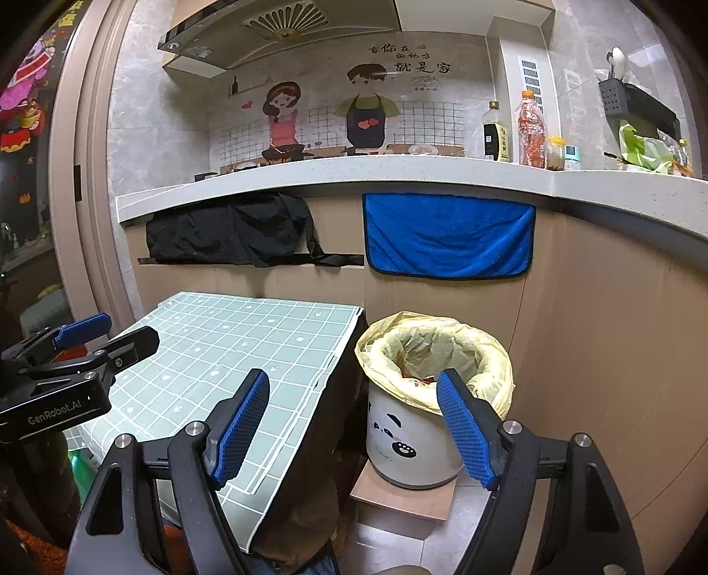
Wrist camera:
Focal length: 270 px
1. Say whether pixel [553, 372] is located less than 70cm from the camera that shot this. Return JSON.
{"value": true}
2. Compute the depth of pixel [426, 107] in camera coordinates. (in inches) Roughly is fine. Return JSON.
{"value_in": 33}
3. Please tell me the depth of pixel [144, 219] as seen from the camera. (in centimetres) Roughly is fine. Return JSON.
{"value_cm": 71}
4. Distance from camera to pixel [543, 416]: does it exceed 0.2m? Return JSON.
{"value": true}
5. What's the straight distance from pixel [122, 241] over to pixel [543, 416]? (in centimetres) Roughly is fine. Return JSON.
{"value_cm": 140}
